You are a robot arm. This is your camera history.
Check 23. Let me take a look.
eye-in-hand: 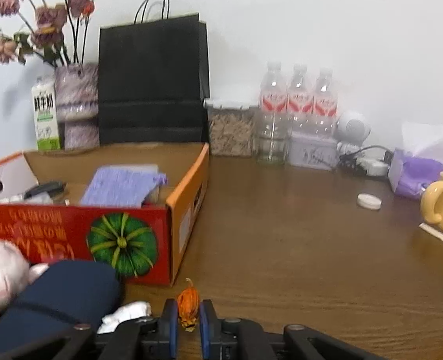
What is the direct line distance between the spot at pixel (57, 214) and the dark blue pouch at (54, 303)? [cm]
Around 7.7 centimetres.
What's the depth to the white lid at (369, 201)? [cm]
Around 41.5 centimetres.
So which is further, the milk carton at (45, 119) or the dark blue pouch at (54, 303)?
The milk carton.
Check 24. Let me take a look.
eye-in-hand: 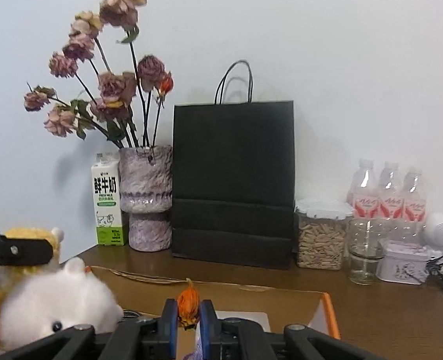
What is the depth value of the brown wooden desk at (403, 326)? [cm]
Around 33.5 centimetres.
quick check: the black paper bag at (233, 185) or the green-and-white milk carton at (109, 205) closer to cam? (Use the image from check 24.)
The black paper bag.
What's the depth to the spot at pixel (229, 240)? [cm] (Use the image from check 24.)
Around 58.8 centimetres.
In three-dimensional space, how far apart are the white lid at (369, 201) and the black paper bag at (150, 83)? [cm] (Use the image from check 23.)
Around 50.5 centimetres.
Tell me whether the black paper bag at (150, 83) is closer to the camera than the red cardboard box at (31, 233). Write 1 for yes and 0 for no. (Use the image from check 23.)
0
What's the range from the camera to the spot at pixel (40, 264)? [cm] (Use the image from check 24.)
Around 14.4 centimetres.
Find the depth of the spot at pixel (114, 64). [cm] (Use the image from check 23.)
Around 62.7 centimetres.
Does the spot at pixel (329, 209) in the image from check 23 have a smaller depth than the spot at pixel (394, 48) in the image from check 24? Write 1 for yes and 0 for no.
1
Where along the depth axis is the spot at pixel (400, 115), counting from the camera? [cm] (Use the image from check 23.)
Around 67.1 centimetres.
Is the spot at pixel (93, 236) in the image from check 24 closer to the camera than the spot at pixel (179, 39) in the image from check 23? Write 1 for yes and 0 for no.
0
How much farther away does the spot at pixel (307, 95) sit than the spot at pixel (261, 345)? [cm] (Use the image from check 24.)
Around 55.5 centimetres.
